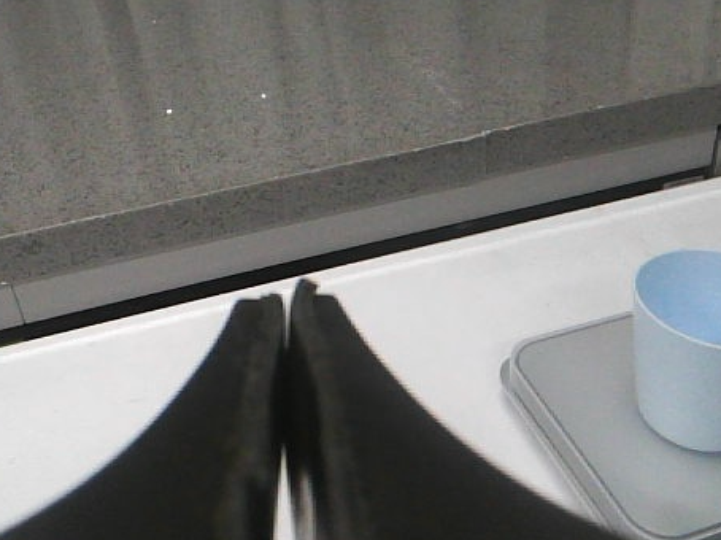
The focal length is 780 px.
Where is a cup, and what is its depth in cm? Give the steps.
Position in the image: (713, 354)
Edges: (711, 251), (711, 451)
Span in the image = 451 − 251 = 200 px
Physical span ≈ 10.0 cm
Depth = focal length × physical span / span in the image = 780 × 10.0 / 200 = 39.0 cm
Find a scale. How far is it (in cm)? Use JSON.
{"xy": [586, 432], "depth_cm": 42.3}
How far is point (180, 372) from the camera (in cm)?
54.4
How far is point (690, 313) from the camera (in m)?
0.41
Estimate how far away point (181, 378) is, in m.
0.54
